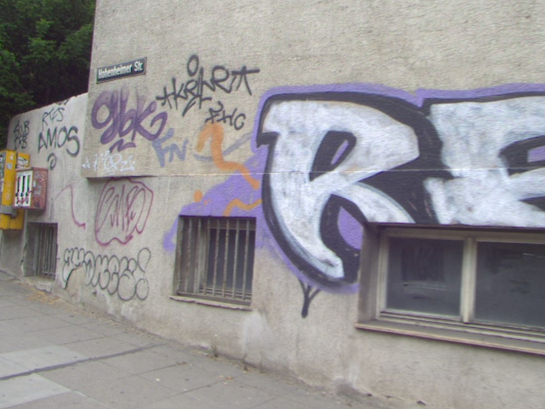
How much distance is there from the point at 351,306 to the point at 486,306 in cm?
100

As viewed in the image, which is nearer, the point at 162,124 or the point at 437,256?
the point at 437,256

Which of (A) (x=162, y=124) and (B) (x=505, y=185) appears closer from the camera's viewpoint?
(B) (x=505, y=185)

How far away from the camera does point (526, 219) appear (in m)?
3.32

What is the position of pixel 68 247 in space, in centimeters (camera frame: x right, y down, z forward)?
(-240, 50, 644)

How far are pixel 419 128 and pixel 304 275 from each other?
1.45 m

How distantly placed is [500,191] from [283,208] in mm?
1793

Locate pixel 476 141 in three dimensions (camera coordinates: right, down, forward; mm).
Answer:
(1431, -430, 3577)

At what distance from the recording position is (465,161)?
3.61 m

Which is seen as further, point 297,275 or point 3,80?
point 3,80

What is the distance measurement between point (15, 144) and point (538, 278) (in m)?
7.31

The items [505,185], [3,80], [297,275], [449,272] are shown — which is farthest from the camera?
[3,80]

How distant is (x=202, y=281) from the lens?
5.33 meters

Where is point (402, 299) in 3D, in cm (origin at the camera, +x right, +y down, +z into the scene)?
(104, 73, 407)

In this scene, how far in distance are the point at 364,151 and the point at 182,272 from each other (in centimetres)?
221

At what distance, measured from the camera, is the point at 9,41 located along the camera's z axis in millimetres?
7675

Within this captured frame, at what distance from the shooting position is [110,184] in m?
5.91

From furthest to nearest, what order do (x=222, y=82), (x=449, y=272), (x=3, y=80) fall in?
(x=3, y=80), (x=222, y=82), (x=449, y=272)

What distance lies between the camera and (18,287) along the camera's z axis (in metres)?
7.08

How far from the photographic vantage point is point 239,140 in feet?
16.0

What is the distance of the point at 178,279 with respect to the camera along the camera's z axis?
17.0 feet

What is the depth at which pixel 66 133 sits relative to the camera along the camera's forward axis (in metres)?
6.65

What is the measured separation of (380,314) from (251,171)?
1.67m
